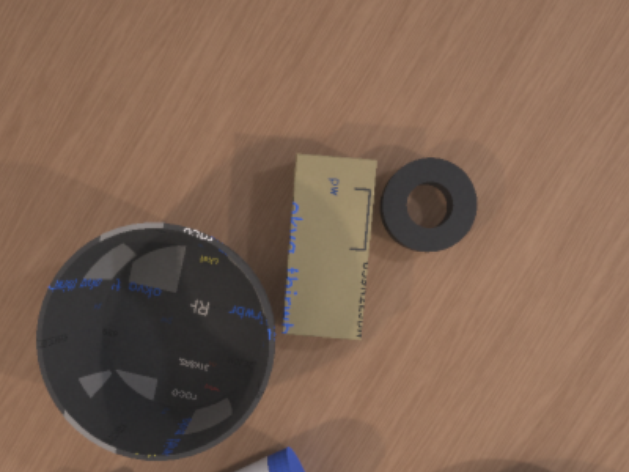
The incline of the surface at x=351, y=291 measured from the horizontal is 0 deg.
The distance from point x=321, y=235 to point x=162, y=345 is 14.3cm.
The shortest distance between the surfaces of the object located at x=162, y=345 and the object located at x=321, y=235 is 0.6cm.
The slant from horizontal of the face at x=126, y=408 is 79 deg.
